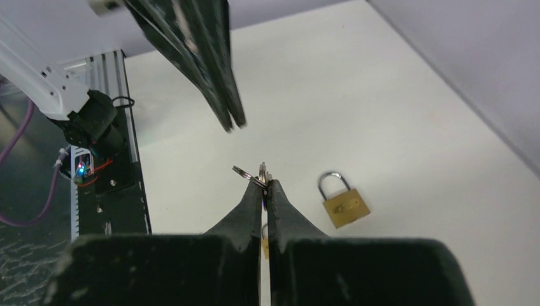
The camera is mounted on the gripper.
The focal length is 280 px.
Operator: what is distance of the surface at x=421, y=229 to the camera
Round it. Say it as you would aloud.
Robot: Forty-seven centimetres.
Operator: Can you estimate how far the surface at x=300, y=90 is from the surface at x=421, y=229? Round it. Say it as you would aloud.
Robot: Thirty-seven centimetres.
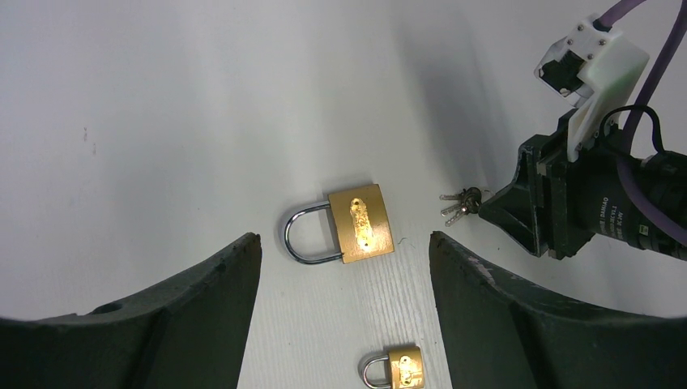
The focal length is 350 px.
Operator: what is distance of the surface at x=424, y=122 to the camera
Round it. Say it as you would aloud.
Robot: Thirty-six centimetres.
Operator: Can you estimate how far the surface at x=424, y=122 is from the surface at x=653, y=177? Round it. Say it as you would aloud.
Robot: Twenty centimetres.
